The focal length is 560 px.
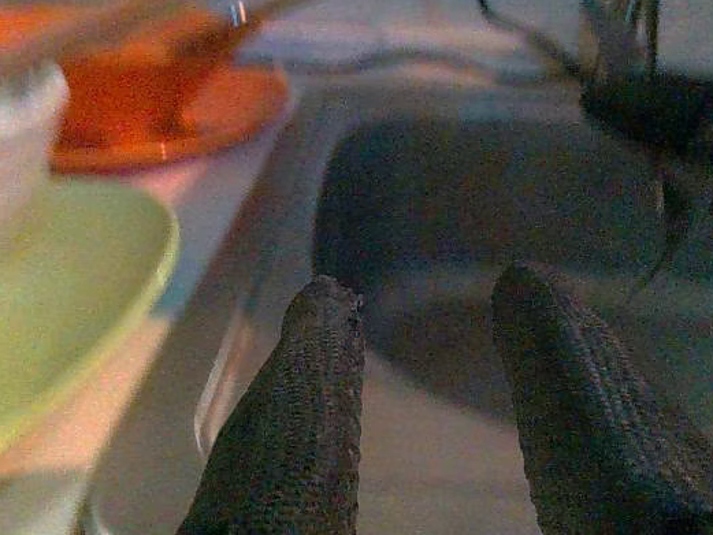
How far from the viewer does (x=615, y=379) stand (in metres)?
0.066

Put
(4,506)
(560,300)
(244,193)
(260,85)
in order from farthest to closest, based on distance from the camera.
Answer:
(260,85) > (244,193) > (4,506) > (560,300)

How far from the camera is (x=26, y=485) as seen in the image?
0.123 m

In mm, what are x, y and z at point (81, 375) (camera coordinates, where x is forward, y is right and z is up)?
(135, -65, -26)

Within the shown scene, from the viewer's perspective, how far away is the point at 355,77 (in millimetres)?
449

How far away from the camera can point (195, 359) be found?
0.157 metres

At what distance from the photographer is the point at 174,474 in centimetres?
12.3

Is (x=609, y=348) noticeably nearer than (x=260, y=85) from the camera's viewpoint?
Yes

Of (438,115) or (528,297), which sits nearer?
(528,297)

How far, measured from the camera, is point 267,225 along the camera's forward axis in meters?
0.234

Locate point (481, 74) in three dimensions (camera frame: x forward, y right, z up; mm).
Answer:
(477, 109, 170)

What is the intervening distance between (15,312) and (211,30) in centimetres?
20.1

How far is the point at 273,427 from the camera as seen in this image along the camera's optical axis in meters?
0.065

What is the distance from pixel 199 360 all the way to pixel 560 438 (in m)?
0.113

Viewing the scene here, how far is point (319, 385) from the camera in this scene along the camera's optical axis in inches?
2.76

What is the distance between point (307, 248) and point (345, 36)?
340mm

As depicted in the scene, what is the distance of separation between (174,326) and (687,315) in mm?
473

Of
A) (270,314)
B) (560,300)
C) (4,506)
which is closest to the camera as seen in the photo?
(560,300)

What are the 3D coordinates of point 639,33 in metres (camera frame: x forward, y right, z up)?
(0.429, 0.228, 0.189)

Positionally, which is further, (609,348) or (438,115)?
(438,115)

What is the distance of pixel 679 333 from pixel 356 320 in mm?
473

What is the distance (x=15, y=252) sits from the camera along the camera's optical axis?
183 millimetres

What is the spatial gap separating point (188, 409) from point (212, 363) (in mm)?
18
